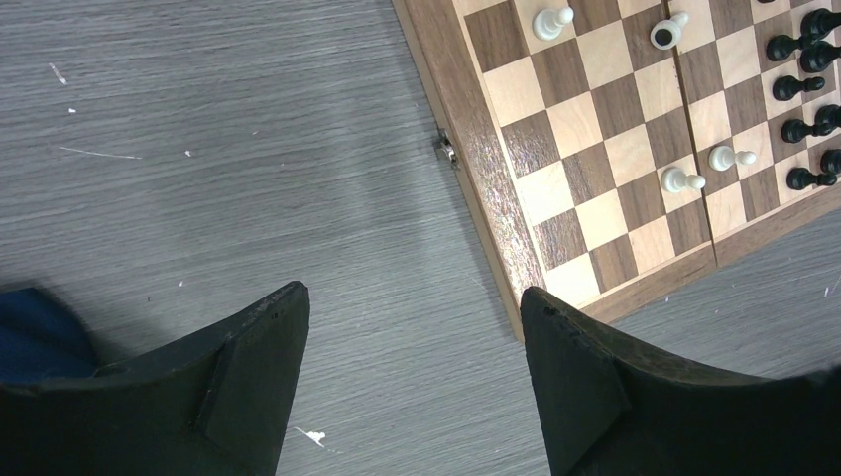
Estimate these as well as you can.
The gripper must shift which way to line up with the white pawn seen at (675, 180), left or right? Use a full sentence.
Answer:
With the gripper as reference, the white pawn seen at (675, 180) sits to the right.
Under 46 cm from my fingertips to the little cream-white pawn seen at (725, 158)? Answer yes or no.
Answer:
Yes
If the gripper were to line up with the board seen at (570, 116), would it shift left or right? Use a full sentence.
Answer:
For alignment with the board seen at (570, 116), the direction of travel is right.
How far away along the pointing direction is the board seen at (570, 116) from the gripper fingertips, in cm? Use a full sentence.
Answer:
In the gripper's forward direction, the gap from the tips to the board seen at (570, 116) measures 13.2 cm.
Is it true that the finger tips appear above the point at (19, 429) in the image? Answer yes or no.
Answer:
Yes.
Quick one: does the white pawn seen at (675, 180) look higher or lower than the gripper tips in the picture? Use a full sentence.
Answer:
The white pawn seen at (675, 180) is higher in the picture.
